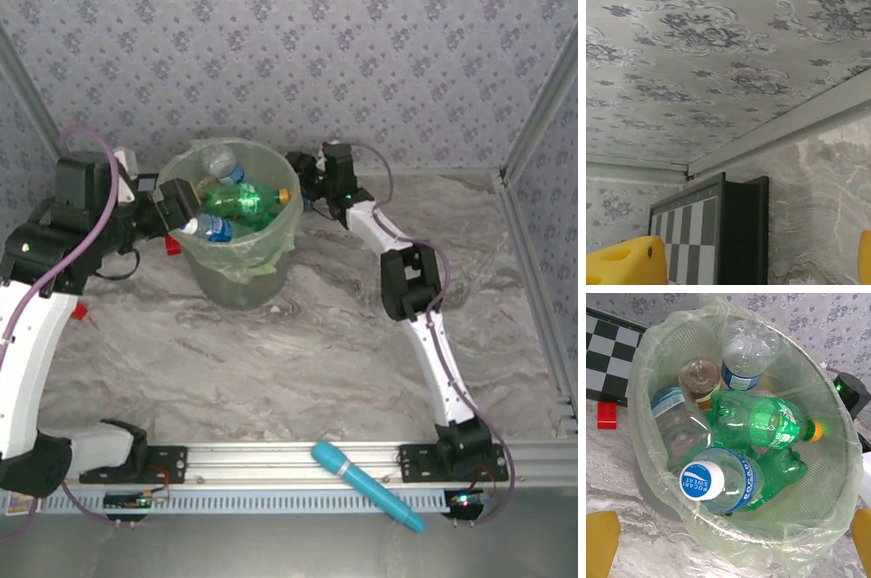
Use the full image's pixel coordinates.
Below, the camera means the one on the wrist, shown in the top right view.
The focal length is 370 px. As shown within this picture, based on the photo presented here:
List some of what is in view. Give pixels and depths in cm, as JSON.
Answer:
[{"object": "patterned wall", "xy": [691, 27], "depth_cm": 21.1}]

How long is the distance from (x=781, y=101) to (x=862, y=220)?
5.52 inches

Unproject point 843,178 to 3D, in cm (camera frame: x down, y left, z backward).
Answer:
(2.2, -7.2, -22.8)

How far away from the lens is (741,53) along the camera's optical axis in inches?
9.33

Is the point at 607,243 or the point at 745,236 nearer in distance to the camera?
the point at 745,236

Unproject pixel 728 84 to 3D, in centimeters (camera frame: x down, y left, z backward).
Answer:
(-4.7, 0.0, -29.1)

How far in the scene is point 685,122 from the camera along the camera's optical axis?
406 mm

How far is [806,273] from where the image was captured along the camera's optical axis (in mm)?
254

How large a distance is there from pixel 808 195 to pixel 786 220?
0.117ft

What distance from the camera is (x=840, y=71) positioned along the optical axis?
9.91 inches

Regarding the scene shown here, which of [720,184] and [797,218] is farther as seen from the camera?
[720,184]

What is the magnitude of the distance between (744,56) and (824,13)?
70 millimetres

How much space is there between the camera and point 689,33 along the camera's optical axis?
0.217 meters

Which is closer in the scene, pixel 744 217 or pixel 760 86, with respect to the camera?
pixel 760 86

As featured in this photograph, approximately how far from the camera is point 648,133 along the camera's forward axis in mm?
466

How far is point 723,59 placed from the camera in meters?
0.248

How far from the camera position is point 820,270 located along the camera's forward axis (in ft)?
0.785

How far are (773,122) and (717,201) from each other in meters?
0.101
